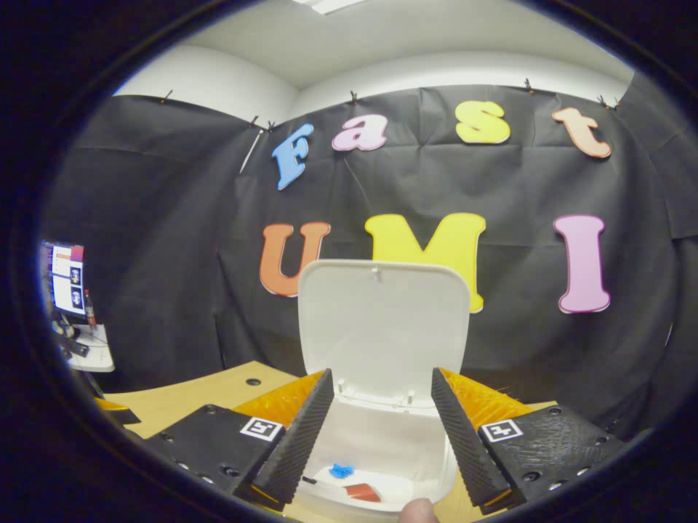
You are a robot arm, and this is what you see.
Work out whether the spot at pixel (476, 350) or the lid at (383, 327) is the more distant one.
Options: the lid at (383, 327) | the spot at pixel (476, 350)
the spot at pixel (476, 350)

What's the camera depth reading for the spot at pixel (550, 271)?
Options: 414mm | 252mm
414mm

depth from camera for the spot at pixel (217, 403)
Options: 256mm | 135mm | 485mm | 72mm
485mm

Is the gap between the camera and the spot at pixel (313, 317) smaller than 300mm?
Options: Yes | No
Yes

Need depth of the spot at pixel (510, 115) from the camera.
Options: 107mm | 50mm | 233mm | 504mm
504mm

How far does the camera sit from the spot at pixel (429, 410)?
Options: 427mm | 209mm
209mm

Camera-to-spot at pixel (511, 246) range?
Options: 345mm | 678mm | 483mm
483mm

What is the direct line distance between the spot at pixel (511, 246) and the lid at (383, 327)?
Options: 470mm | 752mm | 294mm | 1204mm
470mm

